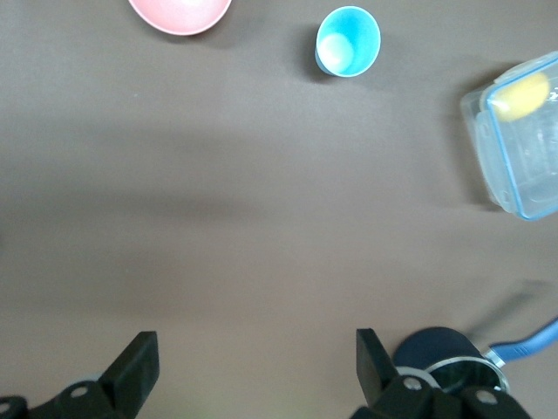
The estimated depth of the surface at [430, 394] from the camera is 9.9 centimeters.
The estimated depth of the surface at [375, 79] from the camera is 48.5 centimeters.
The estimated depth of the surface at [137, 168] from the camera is 50.6 centimeters.
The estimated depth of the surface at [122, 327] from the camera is 57.4 centimeters.
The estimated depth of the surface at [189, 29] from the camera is 43.8 centimeters.
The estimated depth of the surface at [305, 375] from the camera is 61.7 centimeters.
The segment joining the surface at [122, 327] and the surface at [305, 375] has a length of 33.6 centimeters.
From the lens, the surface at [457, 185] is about 53.2 centimeters away.
